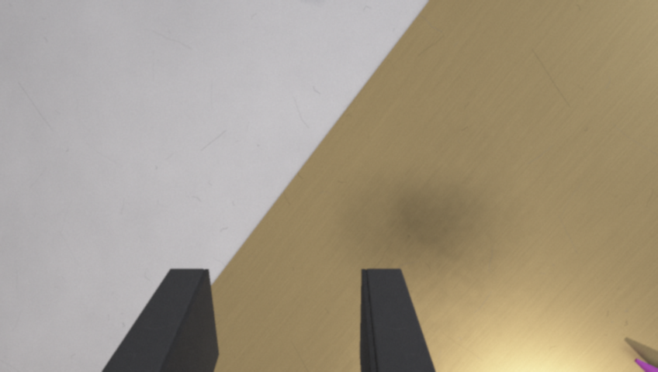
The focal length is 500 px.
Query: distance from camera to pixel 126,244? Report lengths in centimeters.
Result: 24.9
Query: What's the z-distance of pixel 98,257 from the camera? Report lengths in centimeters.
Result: 25.3
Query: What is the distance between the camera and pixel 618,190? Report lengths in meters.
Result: 0.196
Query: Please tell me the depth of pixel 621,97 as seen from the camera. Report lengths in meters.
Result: 0.194
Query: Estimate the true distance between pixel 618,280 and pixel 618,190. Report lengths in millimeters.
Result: 36
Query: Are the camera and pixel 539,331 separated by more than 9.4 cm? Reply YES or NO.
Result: YES.
